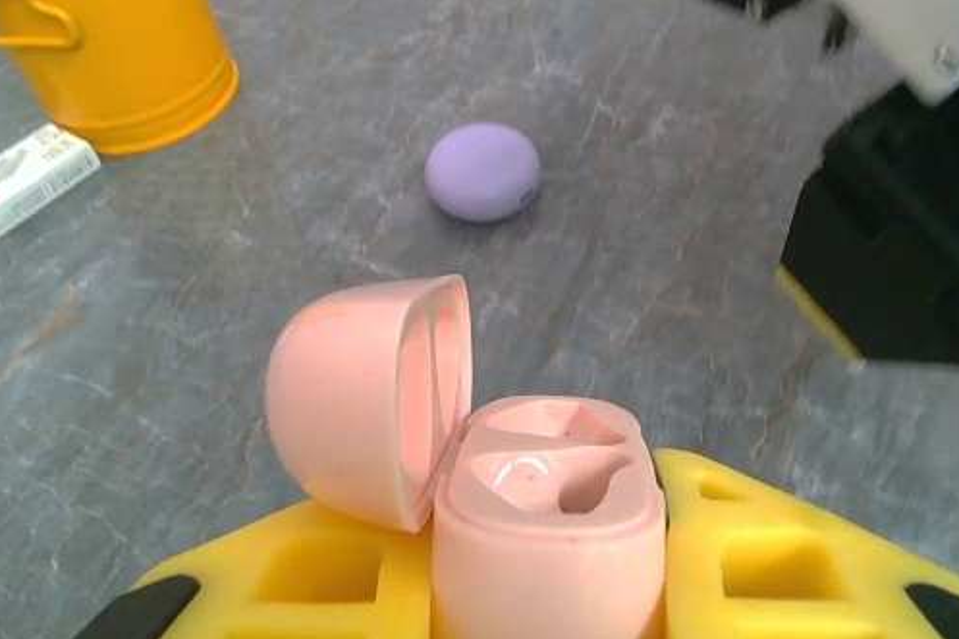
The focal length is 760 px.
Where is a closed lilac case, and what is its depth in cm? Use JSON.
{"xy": [483, 170], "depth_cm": 31.4}
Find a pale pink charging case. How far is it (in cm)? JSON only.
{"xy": [548, 495], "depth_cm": 7.2}
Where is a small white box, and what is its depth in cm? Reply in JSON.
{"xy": [18, 180], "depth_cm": 32.8}
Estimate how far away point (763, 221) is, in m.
0.316
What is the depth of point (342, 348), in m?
0.065
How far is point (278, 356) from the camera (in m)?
0.067
